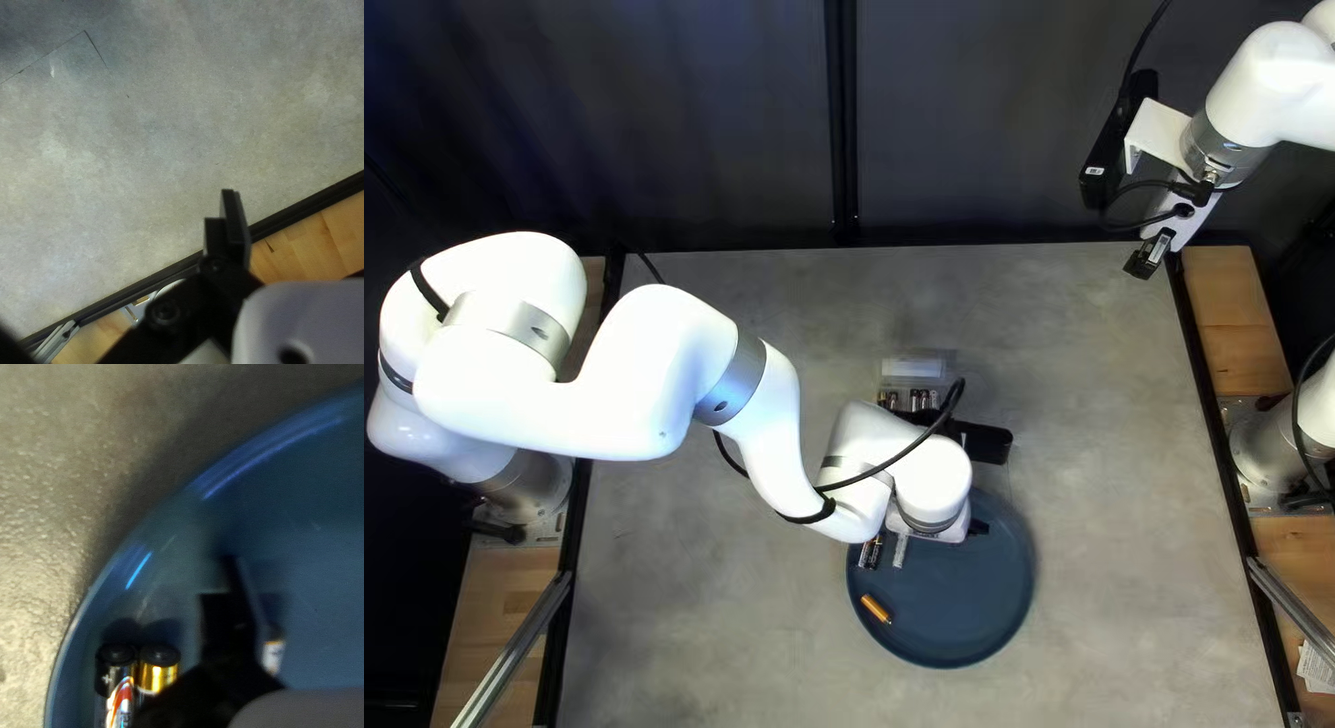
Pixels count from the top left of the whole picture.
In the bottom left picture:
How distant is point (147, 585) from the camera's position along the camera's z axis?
0.506 ft

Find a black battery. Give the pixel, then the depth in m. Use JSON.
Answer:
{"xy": [117, 668], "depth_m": 0.152}

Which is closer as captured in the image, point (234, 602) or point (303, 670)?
point (234, 602)

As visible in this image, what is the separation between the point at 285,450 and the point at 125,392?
48 millimetres

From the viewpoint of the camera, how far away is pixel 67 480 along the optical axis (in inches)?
5.65

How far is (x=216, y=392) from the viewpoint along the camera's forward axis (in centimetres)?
13.7

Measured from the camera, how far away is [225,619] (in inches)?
5.10

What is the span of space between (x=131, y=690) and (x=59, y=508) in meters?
0.063

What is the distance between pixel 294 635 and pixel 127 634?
0.187 feet

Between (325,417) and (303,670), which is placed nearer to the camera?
(325,417)

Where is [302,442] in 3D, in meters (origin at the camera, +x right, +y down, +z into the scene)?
(0.034, -0.029, 0.140)

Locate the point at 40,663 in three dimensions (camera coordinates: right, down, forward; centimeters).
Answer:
(-5.0, 4.1, 16.9)

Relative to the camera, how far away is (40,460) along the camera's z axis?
0.140 meters

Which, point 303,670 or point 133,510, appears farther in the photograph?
point 303,670

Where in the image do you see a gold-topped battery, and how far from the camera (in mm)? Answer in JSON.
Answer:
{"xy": [158, 668], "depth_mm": 154}

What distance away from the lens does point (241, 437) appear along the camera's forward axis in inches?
5.63

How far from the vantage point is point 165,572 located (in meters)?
0.153

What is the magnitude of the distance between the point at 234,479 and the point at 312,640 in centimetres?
6.6

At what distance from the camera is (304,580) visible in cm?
16.0
